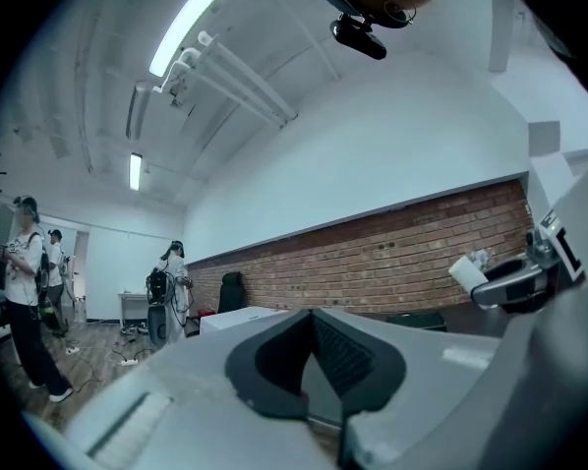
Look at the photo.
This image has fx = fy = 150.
<question>What depth would a depth sensor at the camera report for the point at [329, 197]? Answer in a sentence.</question>
<answer>That's 1021 mm.</answer>
<question>Which is the closer of the two, the point at [373, 178] or the point at [174, 176]? Answer in a sentence.</question>
<answer>The point at [373, 178] is in front.</answer>
<question>Assess if the point at [220, 112] is at a larger distance from the camera than the point at [317, 186]. Yes or no?</question>
<answer>Yes.</answer>
<question>Checking: how far is the point at [349, 103] from my camera right now? Tell me briefly.</question>
<answer>1010 mm from the camera.</answer>
<question>Camera-to-point at [300, 205] range? Answer in a sentence.</question>
<answer>I'd say 1183 mm.</answer>
